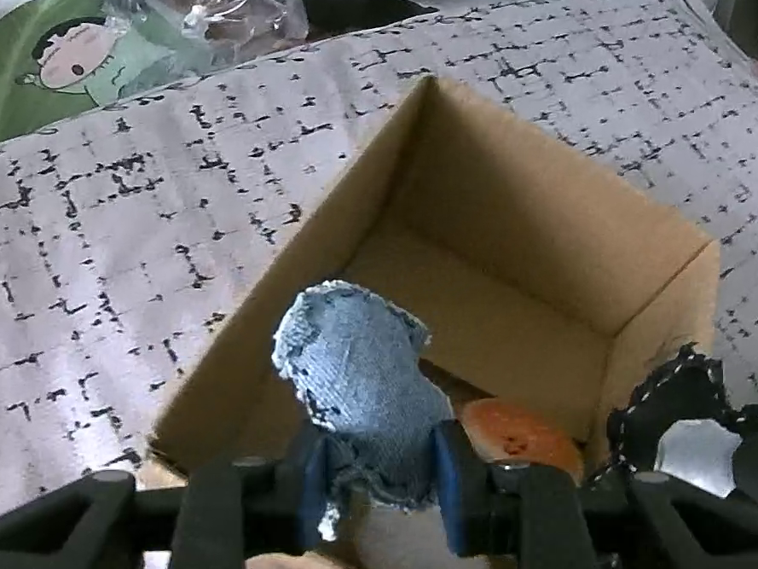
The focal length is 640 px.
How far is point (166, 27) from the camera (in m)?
0.912
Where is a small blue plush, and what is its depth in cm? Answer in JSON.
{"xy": [347, 347], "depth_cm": 13.6}
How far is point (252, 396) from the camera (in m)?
0.239
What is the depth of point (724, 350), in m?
0.341
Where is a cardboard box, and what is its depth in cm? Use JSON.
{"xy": [555, 286], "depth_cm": 30.8}
